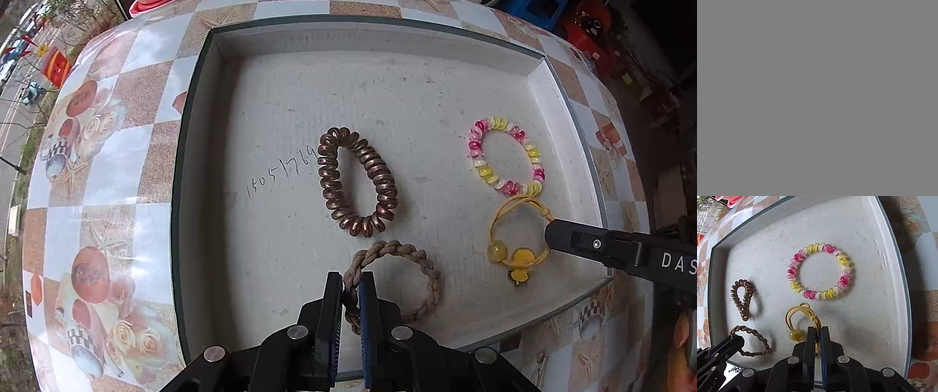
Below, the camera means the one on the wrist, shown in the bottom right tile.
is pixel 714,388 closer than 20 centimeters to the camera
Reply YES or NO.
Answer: YES
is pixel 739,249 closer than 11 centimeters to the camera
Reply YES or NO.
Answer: NO
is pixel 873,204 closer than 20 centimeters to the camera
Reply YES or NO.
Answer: YES
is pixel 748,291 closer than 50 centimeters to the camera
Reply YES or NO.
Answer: YES
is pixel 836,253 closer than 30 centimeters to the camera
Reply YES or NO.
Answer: YES
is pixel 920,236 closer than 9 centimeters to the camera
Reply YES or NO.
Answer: NO
